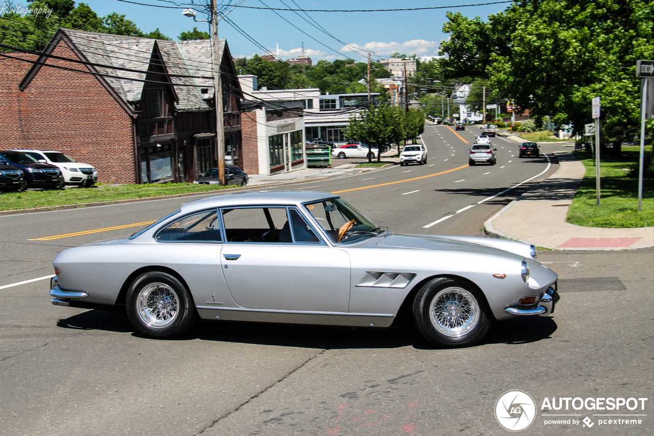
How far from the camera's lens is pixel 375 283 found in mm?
5164

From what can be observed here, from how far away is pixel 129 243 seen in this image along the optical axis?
5949mm

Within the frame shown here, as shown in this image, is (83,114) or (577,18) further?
(83,114)

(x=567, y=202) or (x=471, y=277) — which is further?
(x=567, y=202)

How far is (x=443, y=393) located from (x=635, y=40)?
57.2ft

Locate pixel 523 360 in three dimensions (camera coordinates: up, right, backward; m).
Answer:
(-1.22, 1.69, -4.87)

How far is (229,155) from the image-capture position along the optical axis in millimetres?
45188

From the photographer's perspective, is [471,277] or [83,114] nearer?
[471,277]

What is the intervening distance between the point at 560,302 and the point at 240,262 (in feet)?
12.6

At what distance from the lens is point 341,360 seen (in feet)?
16.6

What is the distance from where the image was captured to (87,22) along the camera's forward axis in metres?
71.1

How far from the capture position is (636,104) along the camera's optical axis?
639 inches

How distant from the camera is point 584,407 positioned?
13.0 feet

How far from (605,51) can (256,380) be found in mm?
18934

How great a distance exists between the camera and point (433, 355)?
507cm

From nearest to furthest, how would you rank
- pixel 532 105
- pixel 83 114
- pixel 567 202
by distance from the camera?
pixel 567 202 < pixel 532 105 < pixel 83 114

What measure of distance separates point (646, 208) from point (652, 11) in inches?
296

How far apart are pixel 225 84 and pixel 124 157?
51.6 feet

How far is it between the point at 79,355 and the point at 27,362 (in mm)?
438

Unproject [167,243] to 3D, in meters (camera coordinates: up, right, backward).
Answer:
(-0.26, -1.63, -5.82)

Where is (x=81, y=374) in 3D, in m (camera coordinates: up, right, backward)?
(-1.35, -2.12, -4.89)

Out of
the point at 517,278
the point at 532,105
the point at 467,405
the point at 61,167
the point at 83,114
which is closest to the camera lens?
the point at 467,405

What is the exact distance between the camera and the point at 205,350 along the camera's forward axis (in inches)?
214
